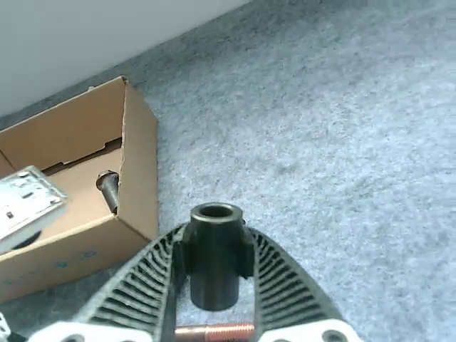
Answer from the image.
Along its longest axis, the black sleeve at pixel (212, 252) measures 0.037 meters.
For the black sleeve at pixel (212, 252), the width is 0.023 meters.
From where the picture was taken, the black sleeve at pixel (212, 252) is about 0.104 meters away.
